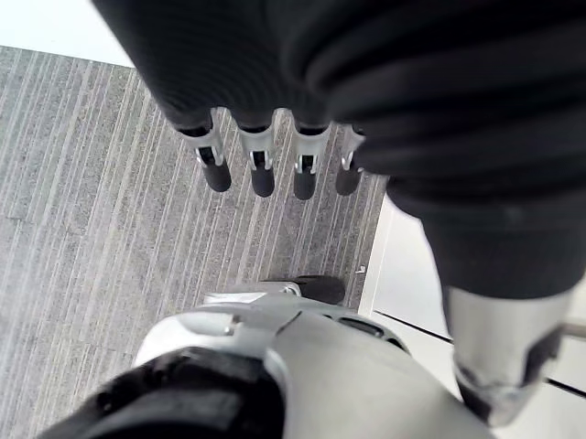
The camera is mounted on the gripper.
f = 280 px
<question>Please tell me the depth of the grey floor at (82, 237) as seen from the camera. (in centimetres) Number only.</question>
<answer>61</answer>
<question>Tell me: the spot at pixel (400, 363) or the spot at pixel (390, 123), which is nearer the camera?</question>
<answer>spot at pixel (390, 123)</answer>
<question>How far does the camera sit from the spot at pixel (525, 131) (centimetres)? Number only.</question>
<answer>5</answer>
